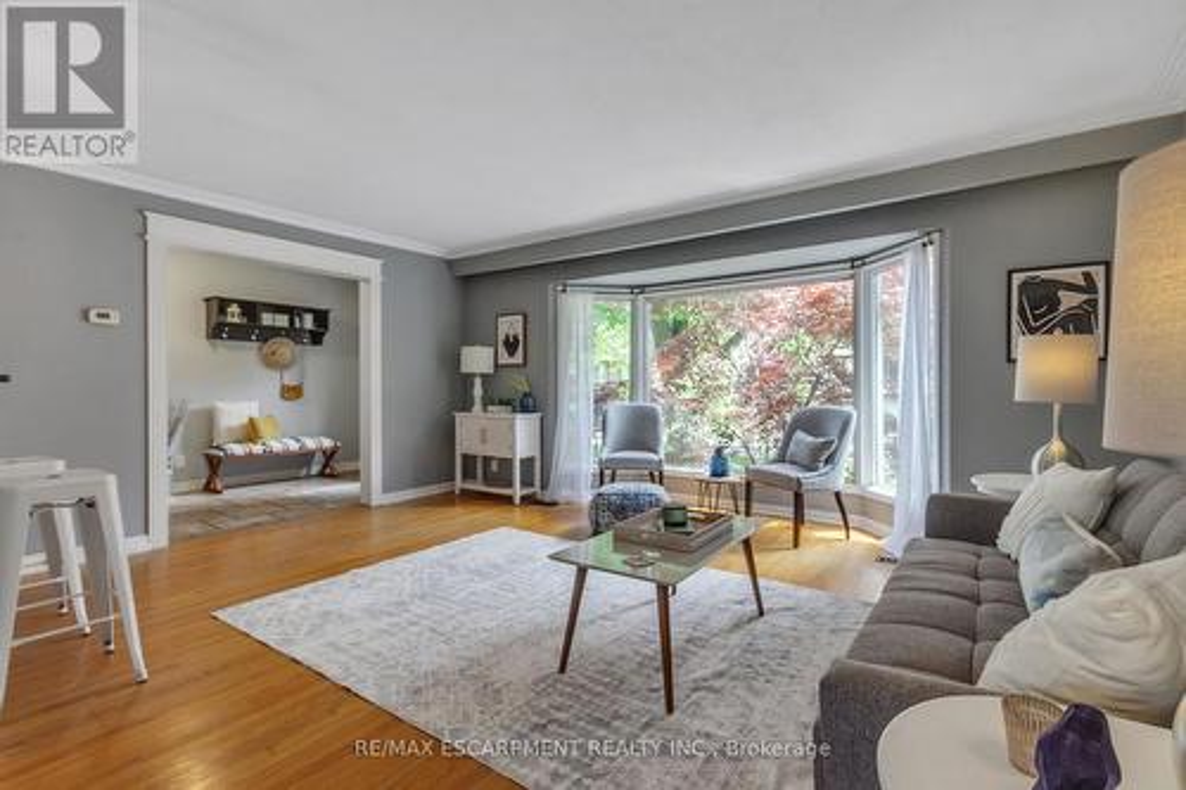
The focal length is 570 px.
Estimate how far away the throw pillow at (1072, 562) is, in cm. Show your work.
Endpoints: (1024, 605), (1120, 555)
Actual size ≈ 29.1 cm
Size in pixels = √((1120 - 1024)² + (605 - 555)²) = 108 px
Distance from the camera = focal length · actual size / size in pixels = 570 · 29.1 / 108 = 153.6 cm
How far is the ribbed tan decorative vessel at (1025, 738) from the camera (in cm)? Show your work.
Endpoints: (1031, 695), (1031, 777)
Actual size ≈ 11.3 cm
Size in pixels = 777 - 695 = 82 px
Distance from the camera = focal length · actual size / size in pixels = 570 · 11.3 / 82 = 78.5 cm
